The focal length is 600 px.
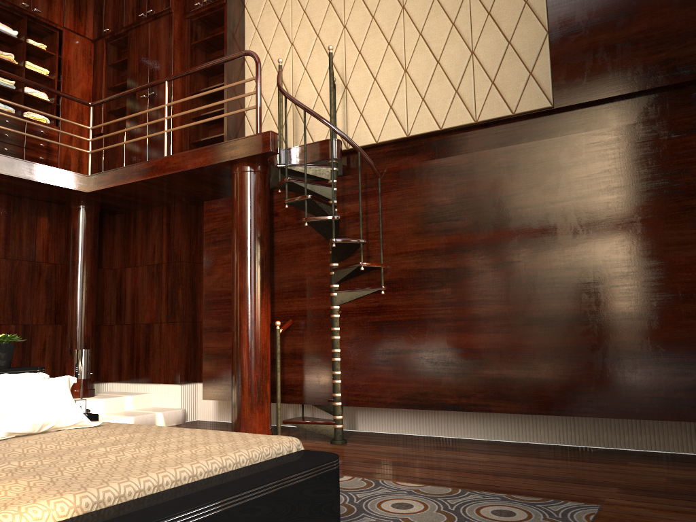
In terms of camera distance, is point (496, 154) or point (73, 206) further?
point (73, 206)

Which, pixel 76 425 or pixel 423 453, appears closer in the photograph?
pixel 76 425

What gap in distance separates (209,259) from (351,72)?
2145 millimetres

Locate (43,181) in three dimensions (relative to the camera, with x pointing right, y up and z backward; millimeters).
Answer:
(-2677, 697, -5306)

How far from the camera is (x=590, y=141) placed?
3828 mm

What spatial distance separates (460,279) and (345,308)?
0.95 m

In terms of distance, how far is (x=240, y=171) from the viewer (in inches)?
190

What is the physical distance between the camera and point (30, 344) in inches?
226

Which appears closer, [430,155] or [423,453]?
[423,453]

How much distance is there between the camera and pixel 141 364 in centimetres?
622

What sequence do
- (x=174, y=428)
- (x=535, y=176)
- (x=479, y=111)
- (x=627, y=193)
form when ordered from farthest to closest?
(x=479, y=111) → (x=535, y=176) → (x=627, y=193) → (x=174, y=428)

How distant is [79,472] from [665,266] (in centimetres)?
323

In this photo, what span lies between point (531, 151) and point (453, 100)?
3.86 ft

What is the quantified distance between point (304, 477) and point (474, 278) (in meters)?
2.31

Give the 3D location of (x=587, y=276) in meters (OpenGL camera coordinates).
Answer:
(1.49, -0.10, -3.76)

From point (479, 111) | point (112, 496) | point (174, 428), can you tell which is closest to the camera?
point (112, 496)

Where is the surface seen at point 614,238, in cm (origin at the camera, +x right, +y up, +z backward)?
(164, 14, -370)

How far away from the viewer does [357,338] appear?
4.57m

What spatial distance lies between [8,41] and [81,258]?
7.88 ft

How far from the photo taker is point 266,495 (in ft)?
6.50

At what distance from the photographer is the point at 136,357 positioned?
20.6 ft

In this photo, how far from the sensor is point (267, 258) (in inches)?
190

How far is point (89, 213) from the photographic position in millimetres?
5982
